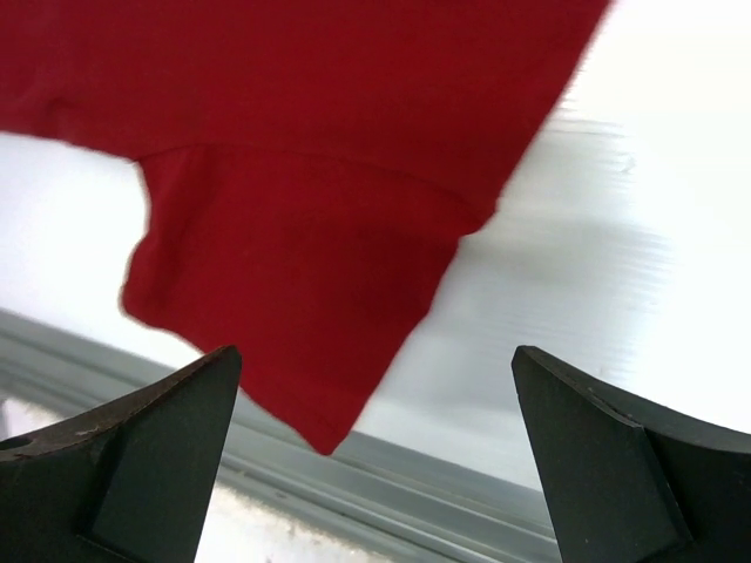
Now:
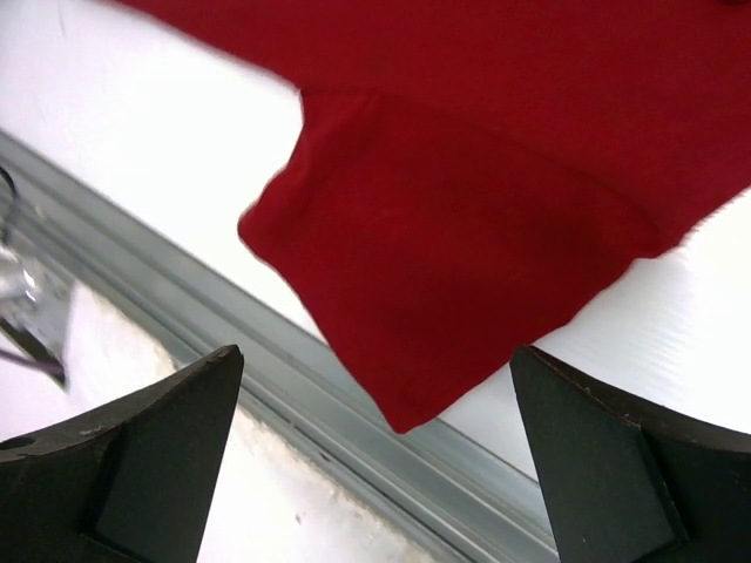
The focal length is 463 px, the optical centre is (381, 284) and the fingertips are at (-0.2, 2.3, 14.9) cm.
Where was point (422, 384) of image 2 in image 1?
[329, 403]
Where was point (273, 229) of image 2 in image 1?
[152, 295]
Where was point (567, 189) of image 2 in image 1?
[386, 190]
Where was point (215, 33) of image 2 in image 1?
[38, 127]
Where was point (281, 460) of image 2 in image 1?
[235, 512]
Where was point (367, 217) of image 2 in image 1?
[229, 261]
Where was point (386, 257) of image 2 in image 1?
[259, 293]
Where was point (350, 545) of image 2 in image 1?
out of view
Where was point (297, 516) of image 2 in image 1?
[267, 559]
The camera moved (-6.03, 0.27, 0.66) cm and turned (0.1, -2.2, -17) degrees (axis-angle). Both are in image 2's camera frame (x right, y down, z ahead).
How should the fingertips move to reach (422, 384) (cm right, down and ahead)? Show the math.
Match in image 1: (329, 403)
Lens distortion: small
Corrected for the turn = (329, 403) rotated by (-0.1, 2.2, 17) degrees = (314, 386)
Shift in x = 314 - 422 = -108 px
Pixels from centre = 314 - 381 = -67 px
Depth = (focal length * move right - pixels from centre * move ahead) / shift = (463 * (-6.03) - (-67) * 0.66) / (-108) = (-2791.89 - (-44.22)) / (-108) = -2747.67 / (-108) = 25.4 cm
Right of the camera = (x - centre x) * depth / focal length = (422 - 381) * 25.4 / 463 = 2.2 cm
Down from the camera = (y - centre y) * depth / focal length = (384 - 284) * 25.4 / 463 = 5.5 cm
From the fingertips = (right, down, depth) - fingertips = (2.2, 5.5, 25.4) - (-0.2, 2.3, 14.9) = (2.4, 3.2, 10.5) cm
Would the fingertips close on that exact spot? no
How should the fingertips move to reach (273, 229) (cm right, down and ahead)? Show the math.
Match in image 1: (152, 295)
Lens distortion: small
Corrected for the turn = (152, 295) rotated by (-0.1, 2.2, 17) degrees = (180, 232)
Shift in x = 180 - 273 = -93 px
Pixels from centre = 180 - 381 = -201 px
Depth = (focal length * move right - pixels from centre * move ahead) / shift = (463 * (-6.03) - (-201) * 0.66) / (-93) = (-2791.89 - (-132.66)) / (-93) = -2659.23 / (-93) = 28.6 cm
Right of the camera = (x - centre x) * depth / focal length = (273 - 381) * 28.6 / 463 = -6.7 cm
Down from the camera = (y - centre y) * depth / focal length = (229 - 284) * 28.6 / 463 = -3.4 cm
From the fingertips = (right, down, depth) - fingertips = (-6.7, -3.4, 28.6) - (-0.2, 2.3, 14.9) = (-6.5, -5.7, 13.7) cm
Would the fingertips close on that exact spot? no
